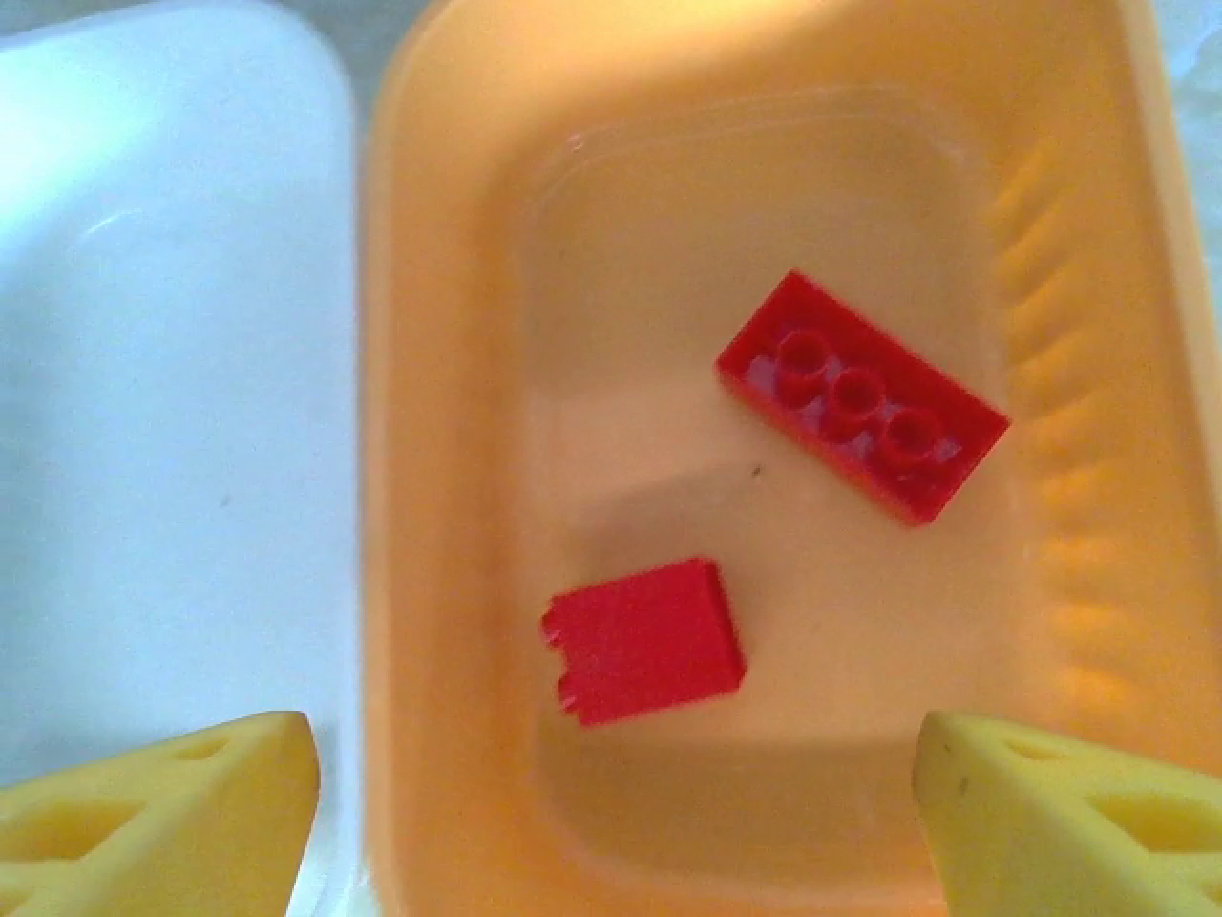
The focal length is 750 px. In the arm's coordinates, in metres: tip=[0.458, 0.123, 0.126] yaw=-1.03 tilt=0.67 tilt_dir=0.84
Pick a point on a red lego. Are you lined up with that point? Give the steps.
Red lego: pixel (829, 377)
Where the gripper would land, going straight down: (691, 686)
Gap right in the image ≈ 0.034 m
Gap up in the image ≈ 0.075 m
Image right, in the arm's axes = (cos(yaw), sin(yaw)) = (cos(-1.03), sin(-1.03)) = (0.515, -0.857)
Image up, in the arm's axes = (-sin(yaw), cos(yaw)) = (0.857, 0.515)
Move = gap right · image right + gap up · image up = 0.034 · (0.515, -0.857) + 0.075 · (0.857, 0.515) = (0.082, 0.009) m
Target = tip + move = (0.458, 0.123) + (0.082, 0.009) = (0.540, 0.132) m
Distance to move = √(0.082² + 0.009²) = 0.082 m
Lined up (within 0.02 m)? 0.082 ≥ 0.02, so no
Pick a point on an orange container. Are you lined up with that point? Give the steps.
Orange container: pixel (600, 176)
Where the gripper would land, going straight down: (691, 686)
Gap right in the image ≈ -0.028 m
Gap up in the image ≈ 0.146 m
Image right, in the arm's axes = (cos(yaw), sin(yaw)) = (cos(-1.03), sin(-1.03)) = (0.515, -0.857)
Image up, in the arm's axes = (-sin(yaw), cos(yaw)) = (0.857, 0.515)
Move = gap right · image right + gap up · image up = -0.028 · (0.515, -0.857) + 0.146 · (0.857, 0.515) = (0.111, 0.099) m
Target = tip + move = (0.458, 0.123) + (0.111, 0.099) = (0.569, 0.222) m
Distance to move = √(0.111² + 0.099²) = 0.149 m
Lined up (within 0.02 m)? 0.149 ≥ 0.02, so no
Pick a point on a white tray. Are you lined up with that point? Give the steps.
White tray: pixel (180, 581)
Where the gripper would land, going straight down: (691, 686)
Gap right in the image ≈ -0.165 m
Gap up in the image ≈ 0.026 m
Image right, in the arm's axes = (cos(yaw), sin(yaw)) = (cos(-1.03), sin(-1.03)) = (0.515, -0.857)
Image up, in the arm's axes = (-sin(yaw), cos(yaw)) = (0.857, 0.515)
Move = gap right · image right + gap up · image up = -0.165 · (0.515, -0.857) + 0.026 · (0.857, 0.515) = (-0.063, 0.155) m
Target = tip + move = (0.458, 0.123) + (-0.063, 0.155) = (0.395, 0.278) m
Distance to move = √((-0.063)² + 0.155²) = 0.167 m
Lined up (within 0.02 m)? 0.167 ≥ 0.02, so no
